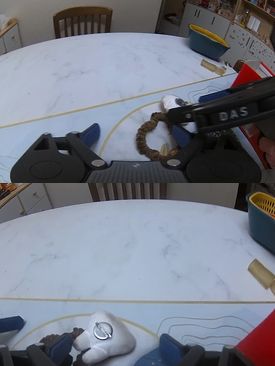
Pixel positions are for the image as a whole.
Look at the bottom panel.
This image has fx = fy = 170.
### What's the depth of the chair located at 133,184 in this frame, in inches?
around 33.9 in

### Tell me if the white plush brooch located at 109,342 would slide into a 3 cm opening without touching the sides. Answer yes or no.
no

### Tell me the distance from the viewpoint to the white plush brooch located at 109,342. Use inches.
around 6.3 in

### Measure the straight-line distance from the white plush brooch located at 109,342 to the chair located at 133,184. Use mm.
around 996 mm

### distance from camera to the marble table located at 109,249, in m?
around 0.280 m

